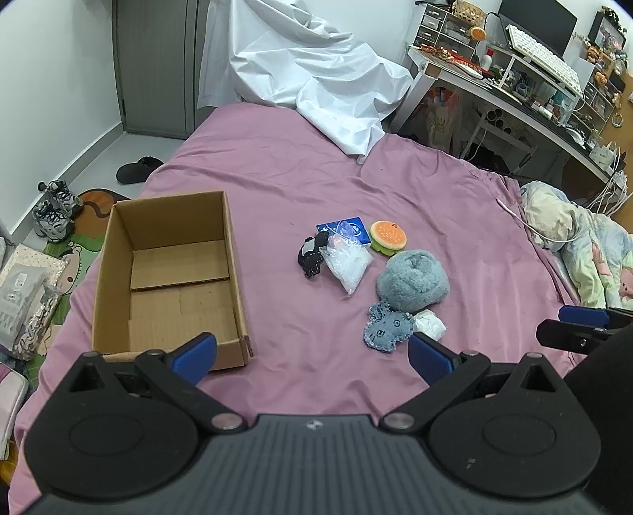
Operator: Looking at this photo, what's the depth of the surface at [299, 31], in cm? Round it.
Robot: About 74 cm.
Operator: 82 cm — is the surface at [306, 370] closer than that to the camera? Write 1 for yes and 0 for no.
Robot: 1
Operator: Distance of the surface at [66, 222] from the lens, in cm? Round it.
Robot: Close to 85 cm.
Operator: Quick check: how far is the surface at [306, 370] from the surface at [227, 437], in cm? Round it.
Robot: Roughly 30 cm.
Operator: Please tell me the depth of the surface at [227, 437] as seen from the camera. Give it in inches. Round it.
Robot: Estimated at 2 in.
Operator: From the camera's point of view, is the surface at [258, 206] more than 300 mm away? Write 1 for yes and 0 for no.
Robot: 1
